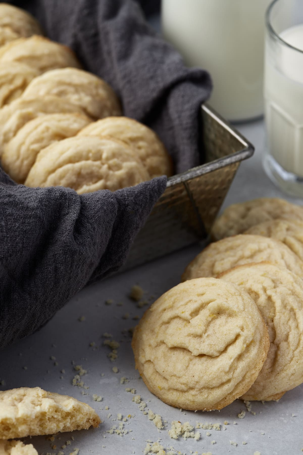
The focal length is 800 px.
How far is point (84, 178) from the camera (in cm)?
45.8
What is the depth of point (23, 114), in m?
0.493
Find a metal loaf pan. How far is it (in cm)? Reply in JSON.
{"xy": [193, 194], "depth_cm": 48.1}
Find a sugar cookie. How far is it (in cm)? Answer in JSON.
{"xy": [201, 345], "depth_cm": 41.8}
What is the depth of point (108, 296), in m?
0.499
